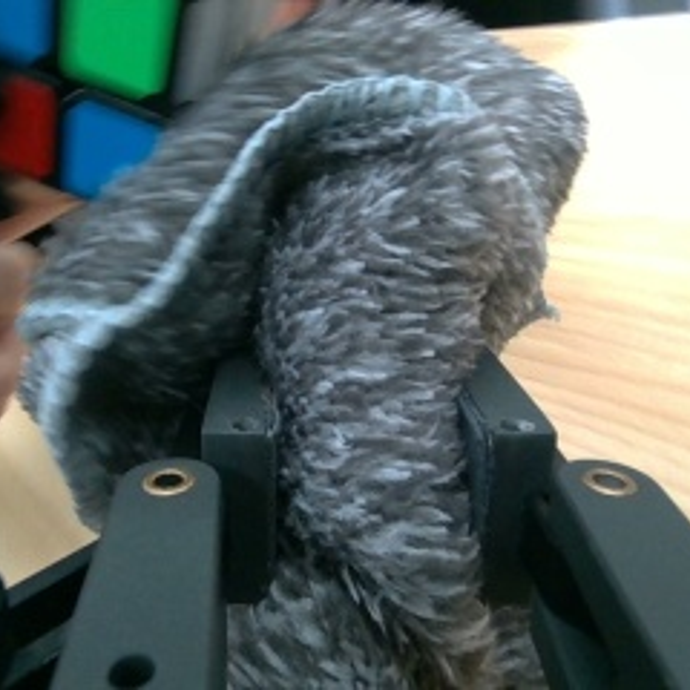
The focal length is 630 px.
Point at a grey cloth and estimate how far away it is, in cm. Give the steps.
Pixel: (326, 271)
Endpoints: (21, 323), (479, 358)
Apparent span = √((479 − 21)² + (358 − 323)²) = 459 px
Actual span ≈ 6.5 cm
Depth = focal length × actual span ÷ apparent span = 630 × 6.5 ÷ 459 = 8.9 cm
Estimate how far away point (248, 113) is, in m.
0.088
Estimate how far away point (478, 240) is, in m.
0.080
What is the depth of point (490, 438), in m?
0.073
